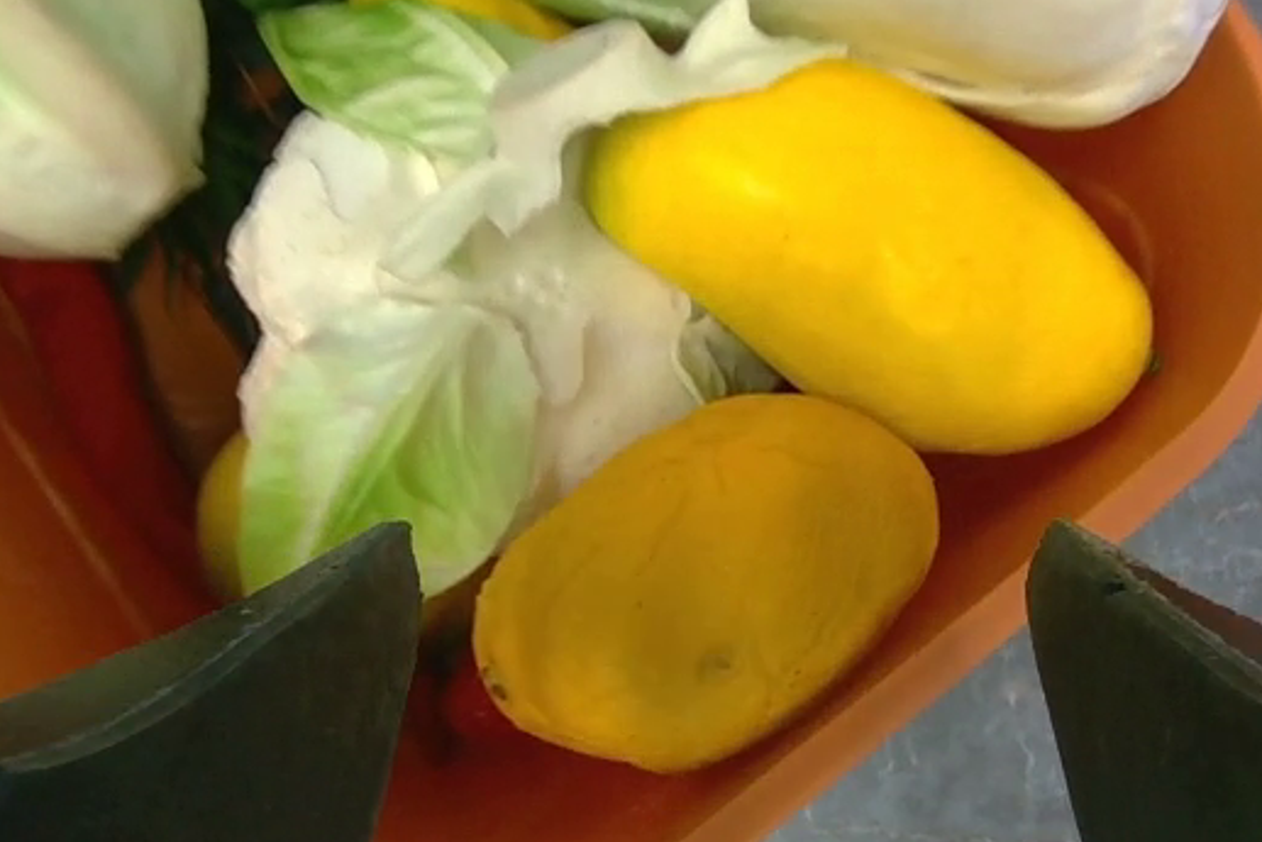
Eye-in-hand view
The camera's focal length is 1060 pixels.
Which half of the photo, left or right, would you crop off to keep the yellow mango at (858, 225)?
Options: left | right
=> left
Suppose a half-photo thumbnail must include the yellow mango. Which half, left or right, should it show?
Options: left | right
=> right
